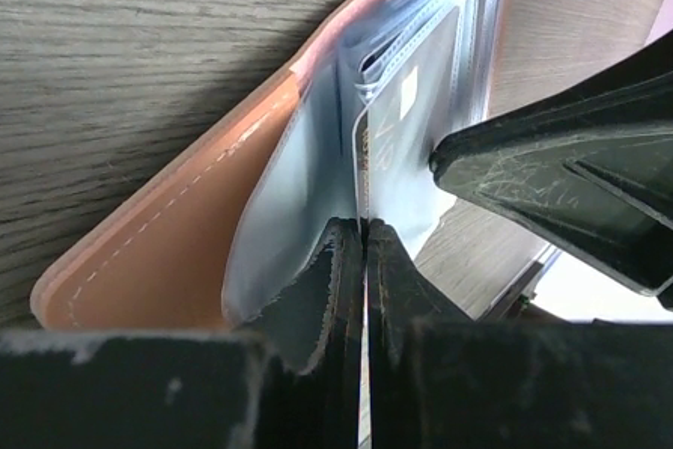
Lining my fingers up with the card holder seen at (176, 226) takes a sideways move of 3 centimetres left.
